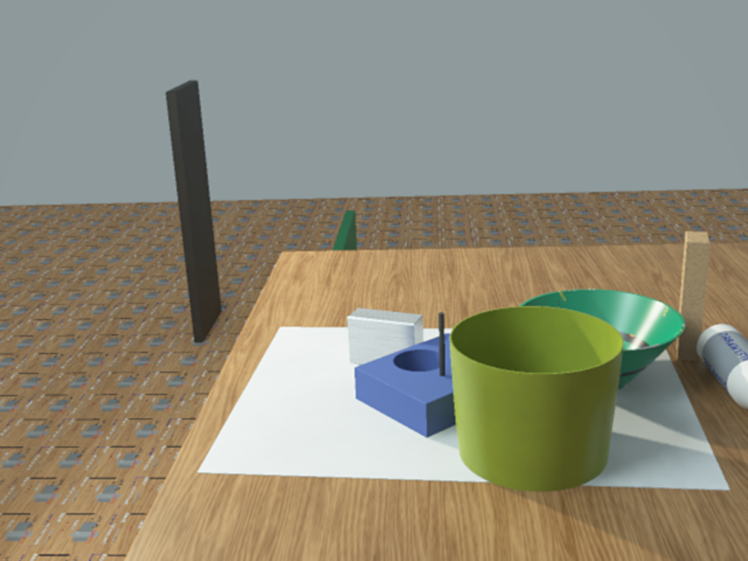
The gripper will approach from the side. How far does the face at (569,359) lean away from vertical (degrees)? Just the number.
4
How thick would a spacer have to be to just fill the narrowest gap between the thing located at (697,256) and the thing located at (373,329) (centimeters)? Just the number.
24.2
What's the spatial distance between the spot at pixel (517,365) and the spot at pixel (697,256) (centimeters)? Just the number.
21.0
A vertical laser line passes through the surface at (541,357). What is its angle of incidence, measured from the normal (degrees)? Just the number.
86
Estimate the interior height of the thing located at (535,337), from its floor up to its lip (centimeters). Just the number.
9.4
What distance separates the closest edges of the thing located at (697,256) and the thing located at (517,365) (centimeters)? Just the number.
16.4
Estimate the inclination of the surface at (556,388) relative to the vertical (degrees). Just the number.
3
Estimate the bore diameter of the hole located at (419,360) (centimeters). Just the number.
4.8
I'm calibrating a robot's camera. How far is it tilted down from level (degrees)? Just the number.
19
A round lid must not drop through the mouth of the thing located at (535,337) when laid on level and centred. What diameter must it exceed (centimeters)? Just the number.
12.7
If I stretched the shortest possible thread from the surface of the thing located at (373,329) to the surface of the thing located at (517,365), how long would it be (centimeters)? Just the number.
11.3
